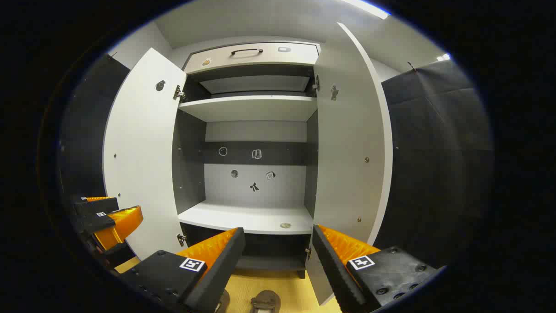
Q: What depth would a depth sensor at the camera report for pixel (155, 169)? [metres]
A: approximately 0.293 metres
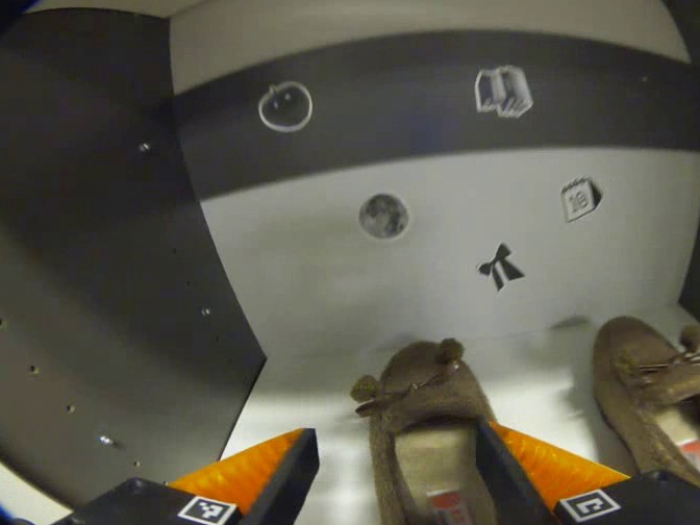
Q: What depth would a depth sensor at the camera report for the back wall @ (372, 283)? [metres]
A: approximately 0.286 metres
